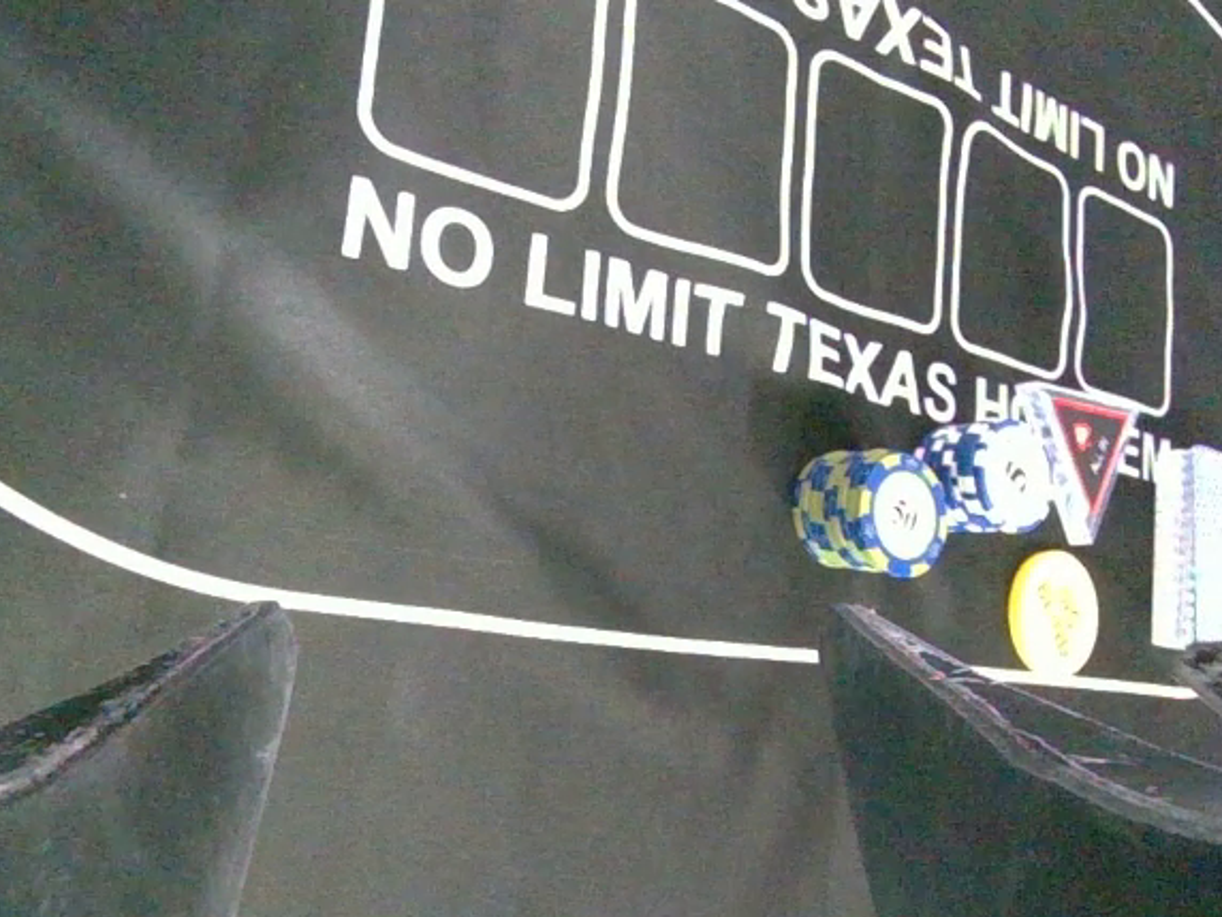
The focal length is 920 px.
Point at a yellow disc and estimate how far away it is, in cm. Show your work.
Pixel: (1050, 593)
Edges: (1054, 550), (1054, 674)
Size in the image = 674 - 550 = 124 px
Real size ≈ 4.9 cm
Distance from the camera = focal length · real size / size in the image = 920 · 4.9 / 124 = 36.4 cm
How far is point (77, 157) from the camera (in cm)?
21.3
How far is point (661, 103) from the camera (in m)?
0.294
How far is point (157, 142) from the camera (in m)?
0.221
